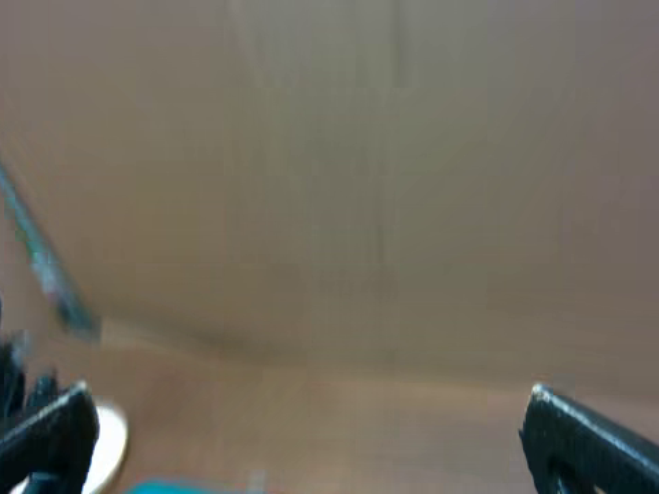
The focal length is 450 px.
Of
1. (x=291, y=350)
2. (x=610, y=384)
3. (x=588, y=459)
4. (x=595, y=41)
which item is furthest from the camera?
(x=291, y=350)

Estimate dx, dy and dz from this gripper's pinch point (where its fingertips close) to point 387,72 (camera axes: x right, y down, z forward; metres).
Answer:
(0.077, -0.251, 0.459)

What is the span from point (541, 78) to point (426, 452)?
0.510 meters

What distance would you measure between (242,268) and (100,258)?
33.1 centimetres

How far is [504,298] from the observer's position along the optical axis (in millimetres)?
698

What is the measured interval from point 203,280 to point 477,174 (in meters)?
0.535

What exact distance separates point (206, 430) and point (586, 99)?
71.4 cm

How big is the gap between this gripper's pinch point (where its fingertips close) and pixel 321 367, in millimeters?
742

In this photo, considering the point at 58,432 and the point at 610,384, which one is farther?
the point at 610,384

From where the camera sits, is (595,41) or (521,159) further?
(521,159)

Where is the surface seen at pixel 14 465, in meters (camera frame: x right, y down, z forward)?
(-0.050, 0.035, 0.068)

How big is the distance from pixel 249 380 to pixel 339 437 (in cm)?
21.1

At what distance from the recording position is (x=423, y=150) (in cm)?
60.0

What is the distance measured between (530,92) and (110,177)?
670 millimetres

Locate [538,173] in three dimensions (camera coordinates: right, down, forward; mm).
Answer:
(266, -93, 578)

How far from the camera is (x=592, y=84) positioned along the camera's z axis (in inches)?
19.97

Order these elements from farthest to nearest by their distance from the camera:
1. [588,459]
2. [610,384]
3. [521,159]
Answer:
[610,384] → [521,159] → [588,459]

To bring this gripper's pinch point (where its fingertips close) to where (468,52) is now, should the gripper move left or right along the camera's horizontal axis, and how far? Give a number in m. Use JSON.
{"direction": "right", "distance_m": 0.165}

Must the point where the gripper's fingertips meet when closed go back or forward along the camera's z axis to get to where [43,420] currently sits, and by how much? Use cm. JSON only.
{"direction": "back", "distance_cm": 2.0}

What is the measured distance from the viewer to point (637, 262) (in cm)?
61.0

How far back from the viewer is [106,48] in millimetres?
630

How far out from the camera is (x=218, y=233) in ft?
2.549

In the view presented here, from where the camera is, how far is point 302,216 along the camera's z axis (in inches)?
27.95

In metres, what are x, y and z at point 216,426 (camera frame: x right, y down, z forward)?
(-0.189, 0.298, 0.731)

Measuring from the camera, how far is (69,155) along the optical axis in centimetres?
76.5

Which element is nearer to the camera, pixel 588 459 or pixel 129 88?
pixel 588 459

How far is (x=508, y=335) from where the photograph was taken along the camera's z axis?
0.736 m
